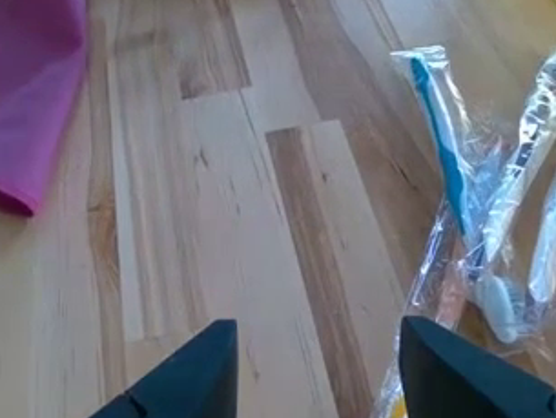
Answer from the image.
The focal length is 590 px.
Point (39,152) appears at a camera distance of 328 millimeters.
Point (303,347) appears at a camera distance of 263 millimeters.
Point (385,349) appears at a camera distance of 260 millimeters.
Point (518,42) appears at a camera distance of 375 millimeters.
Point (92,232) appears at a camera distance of 307 millimeters.
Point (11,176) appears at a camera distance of 313 millimeters.
